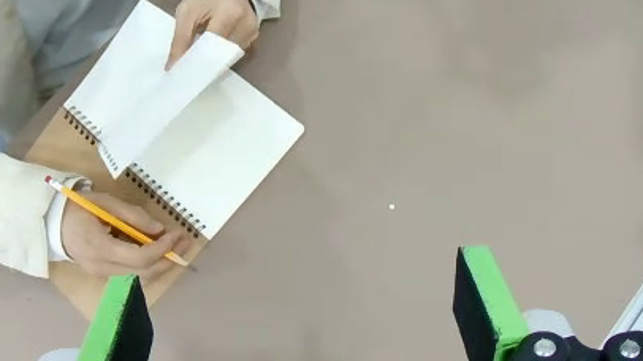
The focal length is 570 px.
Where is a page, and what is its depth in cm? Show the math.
Pixel: (165, 81)
Endpoints: (106, 156), (229, 41)
Span in the image = √((229 − 106)² + (156 − 41)²) = 168 px
Physical span ≈ 15.1 cm
Depth = focal length × physical span ÷ span in the image = 570 × 15.1 ÷ 168 = 51.2 cm
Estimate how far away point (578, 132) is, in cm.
50.8
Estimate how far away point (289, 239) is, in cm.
52.0
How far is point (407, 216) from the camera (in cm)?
51.1
